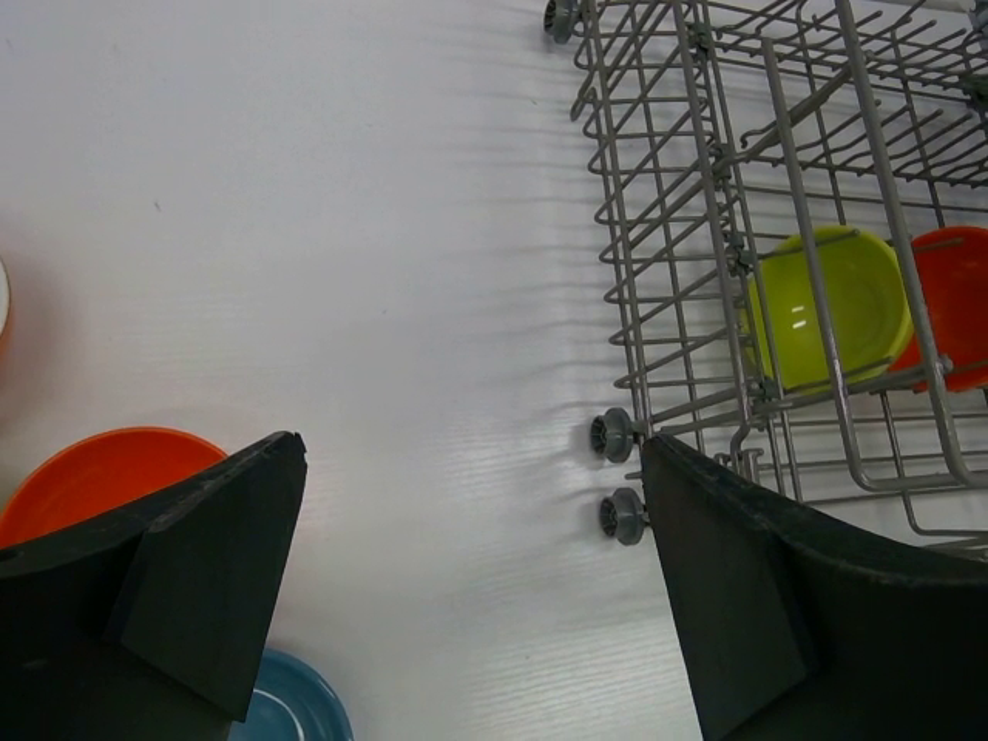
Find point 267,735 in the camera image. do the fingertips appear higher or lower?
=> higher
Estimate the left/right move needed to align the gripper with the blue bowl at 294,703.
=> 9.9 centimeters left
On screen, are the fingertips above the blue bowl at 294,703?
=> yes
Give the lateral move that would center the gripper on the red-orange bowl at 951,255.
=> 30.8 centimeters right
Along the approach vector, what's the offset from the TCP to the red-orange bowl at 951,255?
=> 23.2 centimeters
